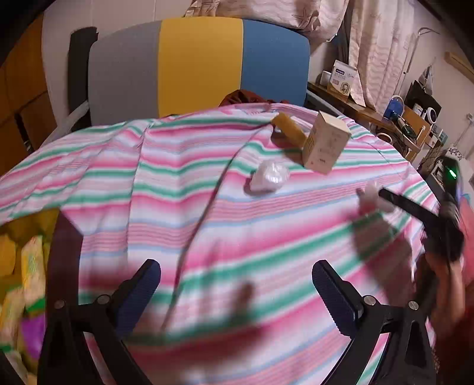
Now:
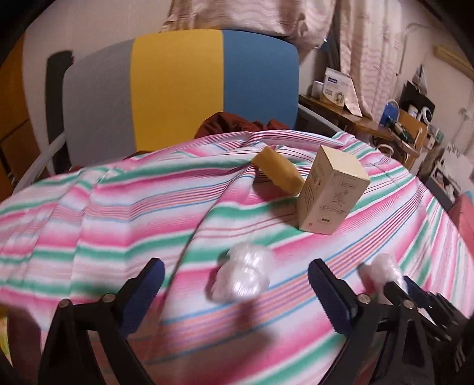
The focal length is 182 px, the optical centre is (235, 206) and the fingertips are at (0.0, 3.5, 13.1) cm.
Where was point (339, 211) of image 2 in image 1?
[331, 154]
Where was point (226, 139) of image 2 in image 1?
[249, 107]
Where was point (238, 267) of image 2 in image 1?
[268, 167]
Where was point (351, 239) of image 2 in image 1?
[342, 180]
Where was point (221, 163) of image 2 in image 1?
[248, 120]
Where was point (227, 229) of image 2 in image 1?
[256, 158]
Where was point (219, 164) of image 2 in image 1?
[246, 121]
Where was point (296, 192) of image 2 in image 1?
[301, 145]
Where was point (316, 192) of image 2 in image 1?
[315, 138]
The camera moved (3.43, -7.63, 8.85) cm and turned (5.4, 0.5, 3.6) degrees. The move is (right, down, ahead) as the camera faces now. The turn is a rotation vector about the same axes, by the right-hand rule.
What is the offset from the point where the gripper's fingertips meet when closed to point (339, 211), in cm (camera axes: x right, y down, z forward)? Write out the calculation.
Same point in image 1: (331, 154)
Lens distortion: too large to triangulate
Depth ≈ 18.1 cm
Right of the camera ≈ 11.7 cm
Down from the camera ≈ 0.5 cm
From the fingertips = (right, down, depth) − fingertips = (11.7, 0.5, 18.1) − (0.0, 3.5, 13.1) = (11.7, -3.0, 5.0) cm
Between the fingers? no
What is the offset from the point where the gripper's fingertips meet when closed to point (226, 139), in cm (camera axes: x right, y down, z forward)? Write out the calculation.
Same point in image 1: (249, 107)
Lens distortion: too large to triangulate
Depth ≈ 31.4 cm
Right of the camera ≈ -1.7 cm
Down from the camera ≈ -12.3 cm
From the fingertips = (right, down, depth) − fingertips = (-1.7, -12.3, 31.4) − (0.0, 3.5, 13.1) = (-1.7, -15.8, 18.3) cm
Between the fingers? no
